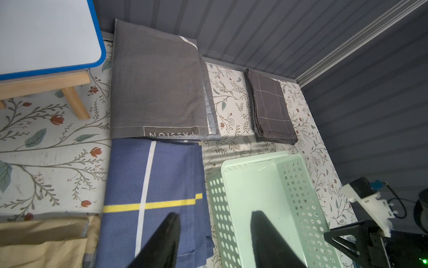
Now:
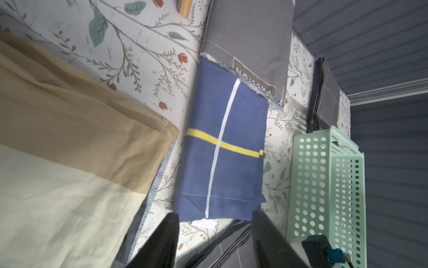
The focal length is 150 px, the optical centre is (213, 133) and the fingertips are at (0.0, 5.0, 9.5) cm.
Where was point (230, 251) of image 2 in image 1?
out of view
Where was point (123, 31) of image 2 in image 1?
[29, 163]
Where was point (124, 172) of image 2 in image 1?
out of view
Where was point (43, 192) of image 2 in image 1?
out of view
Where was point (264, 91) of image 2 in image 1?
[186, 136]
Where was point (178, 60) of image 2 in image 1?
[91, 155]
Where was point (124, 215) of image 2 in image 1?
out of view
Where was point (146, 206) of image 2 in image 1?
out of view
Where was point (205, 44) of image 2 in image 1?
[112, 130]
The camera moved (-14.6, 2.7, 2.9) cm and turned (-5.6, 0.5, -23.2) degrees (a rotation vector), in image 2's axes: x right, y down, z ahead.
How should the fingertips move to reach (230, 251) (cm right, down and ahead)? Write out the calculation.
Same point in image 1: out of view, so can't triangulate
Depth by eye ≈ 24.4 cm
Right of the camera ≈ 2.8 cm
Down from the camera ≈ 18.0 cm
Offset = (right, down, depth) − fingertips = (2.8, 18.0, 24.4) − (0.0, 5.0, 9.5) = (2.8, 13.0, 14.9) cm
Between the fingers? no
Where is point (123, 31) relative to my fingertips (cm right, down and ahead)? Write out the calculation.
Same point in image 1: (29, 163)
Lens distortion: small
Corrected for the turn = (29, 163) rotated by (5.6, -0.5, 23.2) degrees = (30, 72)
Disparity in x = 30 − 123 = -93 px
Pixels from centre = 30 − 213 = -183 px
Depth = (focal length × move right − pixels from centre × move ahead) ÷ disparity = (150 × (-14.6) − (-183) × 2.9) ÷ (-93) = (-2190 − (-530.7)) ÷ (-93) = -1659.3 ÷ (-93) = 17.8 cm
Right of the camera ≈ -10.7 cm
Down from the camera ≈ -11.4 cm
Offset = (right, down, depth) − fingertips = (-10.7, -11.4, 17.8) − (0.0, 5.0, 9.5) = (-10.7, -16.4, 8.3) cm
Between the fingers? no
